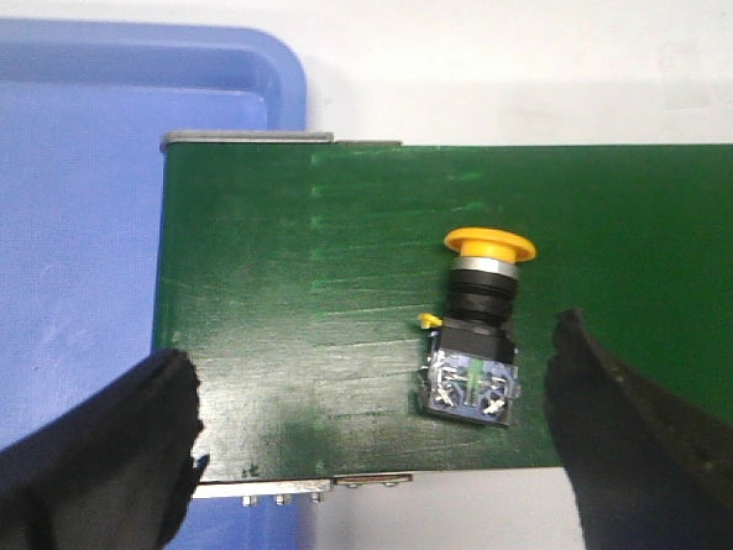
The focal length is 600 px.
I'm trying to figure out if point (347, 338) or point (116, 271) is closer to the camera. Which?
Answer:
Point (347, 338) sits closer.
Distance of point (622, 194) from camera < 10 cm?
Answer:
nope
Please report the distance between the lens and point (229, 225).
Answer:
27.0 cm.
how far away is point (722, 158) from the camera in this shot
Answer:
About 29.0 cm from the camera.
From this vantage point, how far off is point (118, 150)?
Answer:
Point (118, 150) sits about 34.1 cm away.
